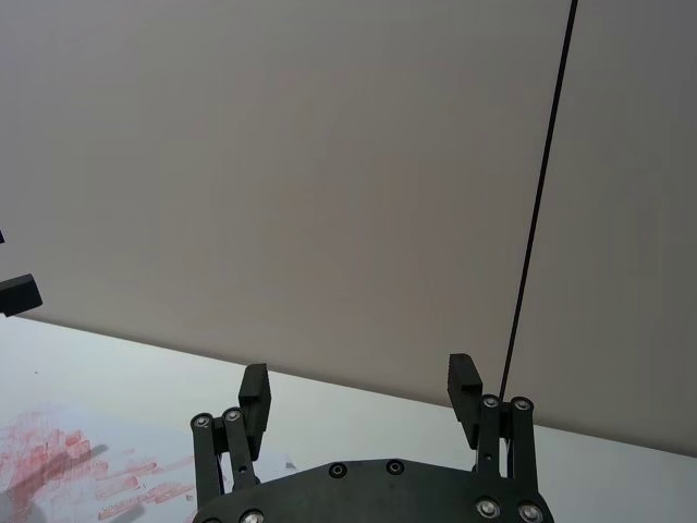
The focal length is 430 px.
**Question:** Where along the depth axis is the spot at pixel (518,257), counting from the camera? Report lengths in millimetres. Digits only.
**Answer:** 366

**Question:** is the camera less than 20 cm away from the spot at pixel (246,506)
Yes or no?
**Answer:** Yes

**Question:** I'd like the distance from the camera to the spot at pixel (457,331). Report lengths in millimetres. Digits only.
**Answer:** 410

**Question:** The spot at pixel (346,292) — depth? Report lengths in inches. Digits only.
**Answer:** 17.3

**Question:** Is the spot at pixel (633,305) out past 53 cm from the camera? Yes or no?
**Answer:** No

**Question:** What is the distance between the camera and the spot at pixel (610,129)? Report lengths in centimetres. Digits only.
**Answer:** 31.1

